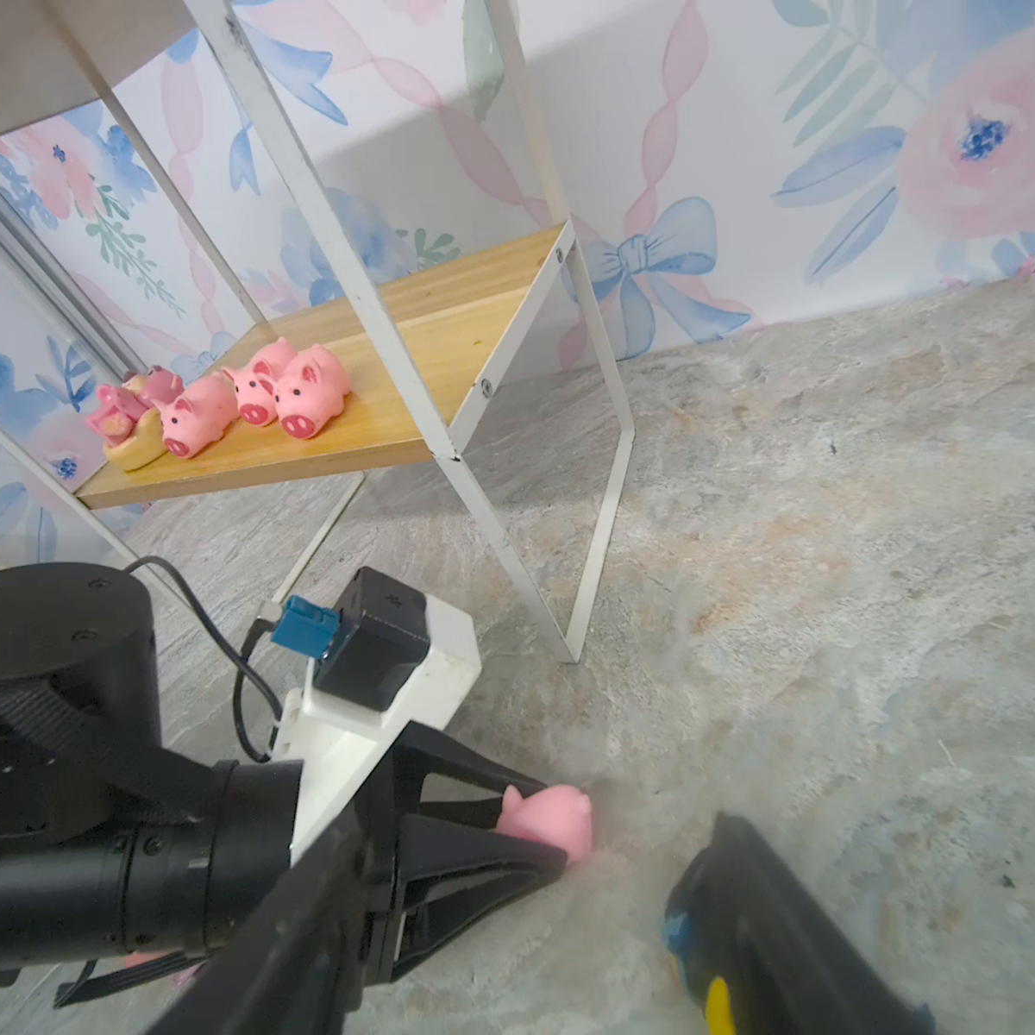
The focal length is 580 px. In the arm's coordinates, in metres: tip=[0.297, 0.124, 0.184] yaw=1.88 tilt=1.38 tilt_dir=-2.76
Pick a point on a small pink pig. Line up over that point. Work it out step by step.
Small pink pig: pixel (553, 817)
Spot straight below the gripper: below the image
Offset right in the image ~ -0.051 m
Offset up in the image ~ 0.077 m
Image right, in the arm's axes = (cos(yaw), sin(yaw)) = (cos(1.88), sin(1.88)) = (-0.304, 0.953)
Image up, in the arm's axes = (-sin(yaw), cos(yaw)) = (-0.953, -0.304)
Move = offset right * image right + offset up * image up = -0.051 * (-0.304, 0.953) + 0.077 * (-0.953, -0.304) = (-0.058, -0.072) m
New position = tip + move = (0.297, 0.124) + (-0.058, -0.072) = (0.239, 0.052) m
Length of the move = sqrt((-0.058)**2 + (-0.072)**2) = 0.092 m
Lined up before the move (within 0.02 m)? 0.092 >= 0.02, so no
